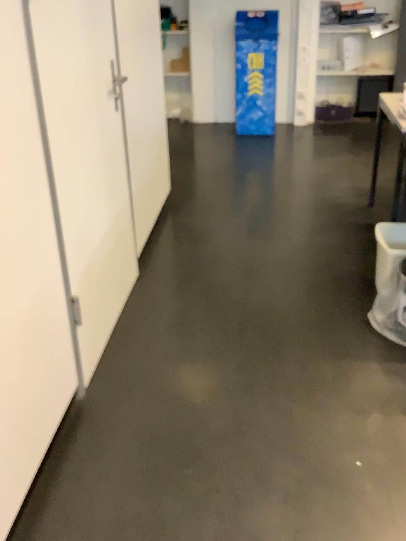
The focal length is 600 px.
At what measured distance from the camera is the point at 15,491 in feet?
5.88

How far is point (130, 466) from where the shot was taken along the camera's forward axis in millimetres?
2066

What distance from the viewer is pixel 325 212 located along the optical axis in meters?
3.96

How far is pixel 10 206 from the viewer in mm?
1690

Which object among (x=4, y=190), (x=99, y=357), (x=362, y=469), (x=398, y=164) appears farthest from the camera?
(x=398, y=164)

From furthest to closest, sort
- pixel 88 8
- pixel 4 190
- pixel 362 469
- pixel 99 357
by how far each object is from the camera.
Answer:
pixel 99 357
pixel 88 8
pixel 362 469
pixel 4 190

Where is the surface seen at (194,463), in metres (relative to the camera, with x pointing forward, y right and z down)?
(2.07, -0.03, 0.65)

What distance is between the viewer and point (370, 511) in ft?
6.12

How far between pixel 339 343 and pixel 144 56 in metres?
1.96

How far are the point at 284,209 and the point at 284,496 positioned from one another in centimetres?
240

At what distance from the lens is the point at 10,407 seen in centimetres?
175

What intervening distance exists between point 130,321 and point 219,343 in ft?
1.51

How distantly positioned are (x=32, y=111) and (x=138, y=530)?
1.30 meters

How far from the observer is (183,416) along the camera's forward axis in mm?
2280

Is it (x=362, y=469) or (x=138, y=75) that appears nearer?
(x=362, y=469)

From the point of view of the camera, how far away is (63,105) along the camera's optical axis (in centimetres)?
209

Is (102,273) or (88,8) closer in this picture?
(88,8)

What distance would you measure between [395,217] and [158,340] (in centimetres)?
134

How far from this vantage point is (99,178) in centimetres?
255

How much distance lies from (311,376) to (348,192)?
2.16 meters

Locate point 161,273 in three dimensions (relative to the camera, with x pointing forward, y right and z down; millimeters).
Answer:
(3266, -226, 16)

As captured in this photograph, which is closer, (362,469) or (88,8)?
(362,469)

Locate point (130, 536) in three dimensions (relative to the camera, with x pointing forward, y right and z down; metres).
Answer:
(1.83, -0.21, 0.78)
